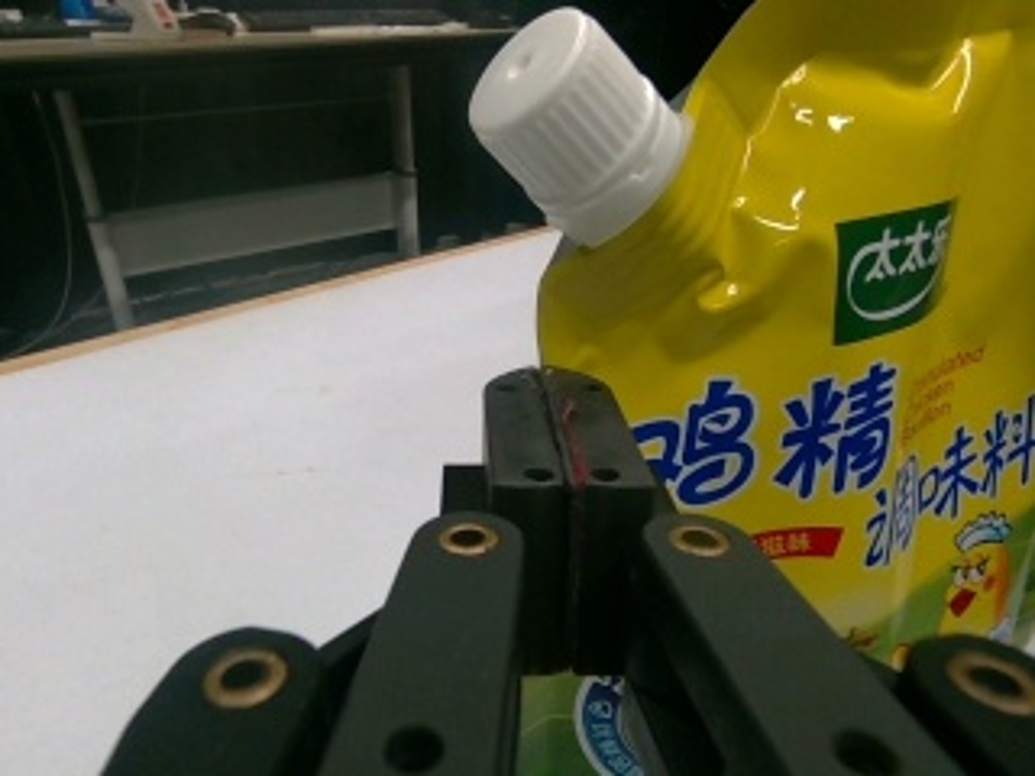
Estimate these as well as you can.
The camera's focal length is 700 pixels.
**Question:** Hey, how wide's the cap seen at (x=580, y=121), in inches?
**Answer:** ~0.8 inches

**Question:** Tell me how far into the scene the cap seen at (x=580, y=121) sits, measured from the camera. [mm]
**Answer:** ~92 millimeters

